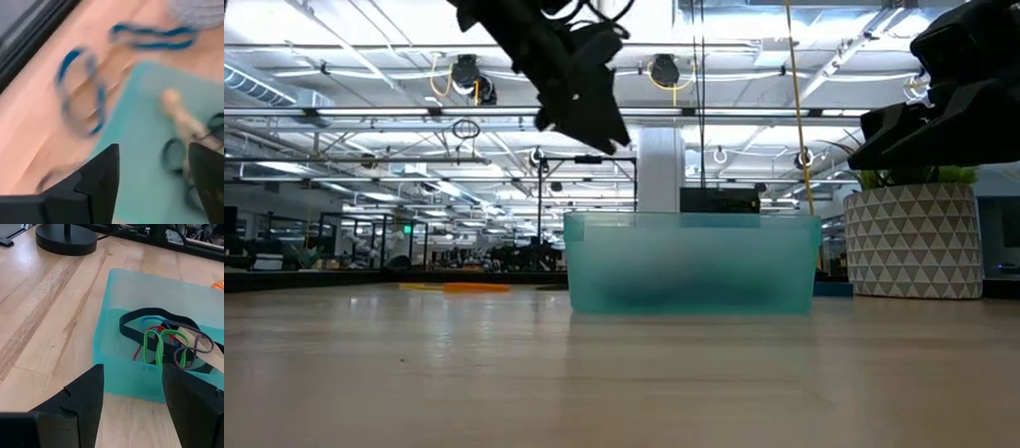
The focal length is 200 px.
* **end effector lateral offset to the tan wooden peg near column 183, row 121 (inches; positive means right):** 2.0
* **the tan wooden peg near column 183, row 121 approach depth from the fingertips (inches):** 5.6
